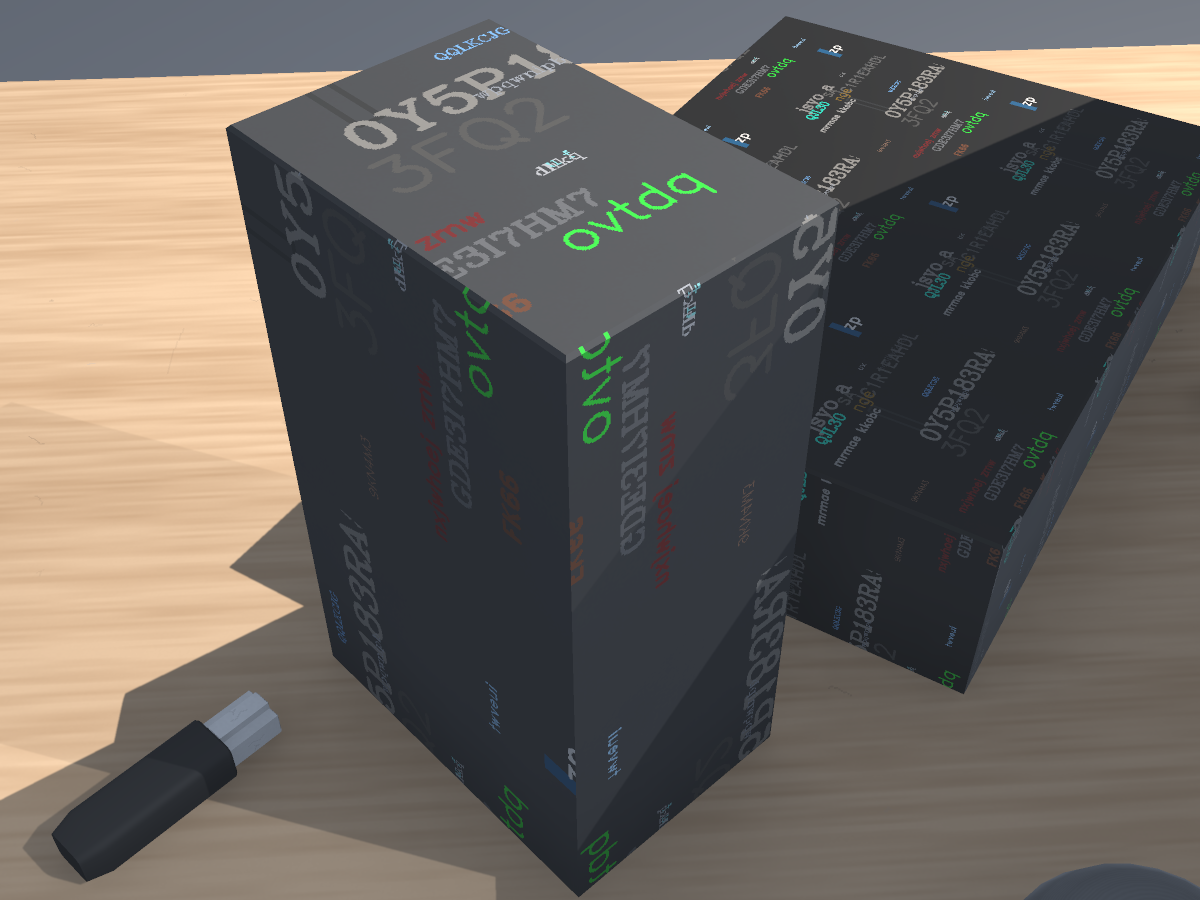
> Given the plug at pixel (163, 787) and the box at pixel (543, 421), return the one farther from the camera.
the plug
> What depth does the camera see the spot at (871, 162) at? Roughly is fine.
around 459 mm
> I want to know how far the spot at (921, 378) is from the camera. Roughly is fine.
around 380 mm
> Tell me the distance from the viewpoint to the spot at (542, 109). Roughly is fine.
around 278 mm
> What's the depth to the spot at (209, 203)? Roughly is fine.
around 544 mm
